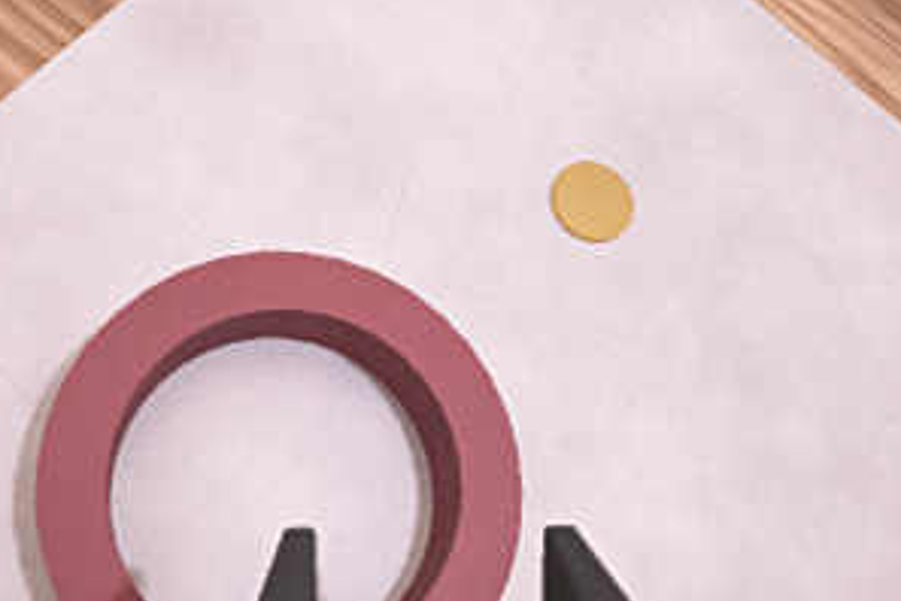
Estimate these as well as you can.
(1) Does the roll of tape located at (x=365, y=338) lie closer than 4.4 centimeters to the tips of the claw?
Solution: No.
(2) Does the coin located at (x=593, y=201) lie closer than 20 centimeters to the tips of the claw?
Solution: Yes.
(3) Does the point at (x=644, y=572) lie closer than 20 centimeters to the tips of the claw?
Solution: Yes.
